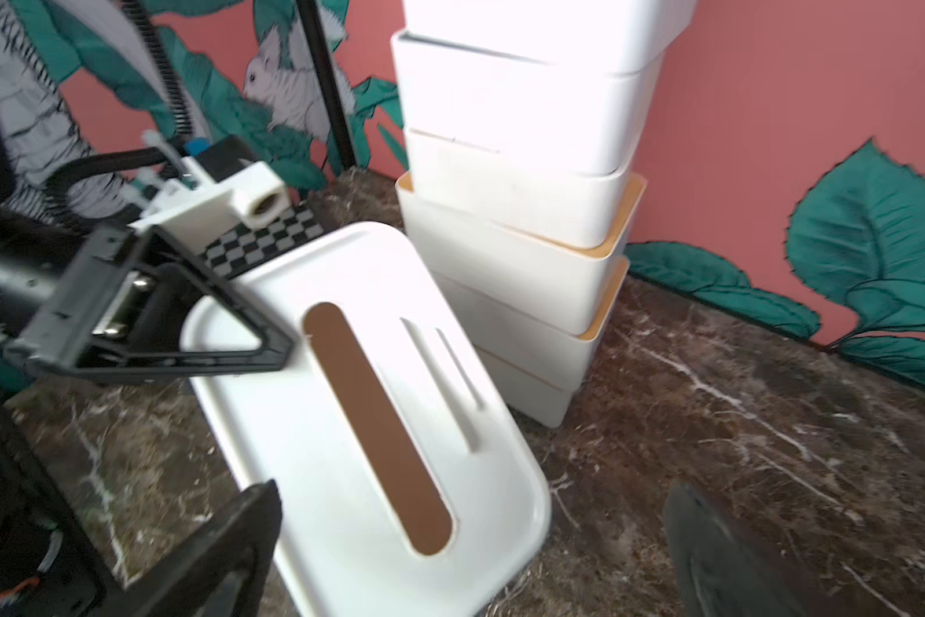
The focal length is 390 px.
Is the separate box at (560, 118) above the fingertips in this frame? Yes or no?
Yes.
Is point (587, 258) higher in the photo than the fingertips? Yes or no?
Yes.
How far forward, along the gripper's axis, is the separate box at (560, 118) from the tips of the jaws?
The separate box at (560, 118): 0.200 m.
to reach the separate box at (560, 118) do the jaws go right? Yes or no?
yes
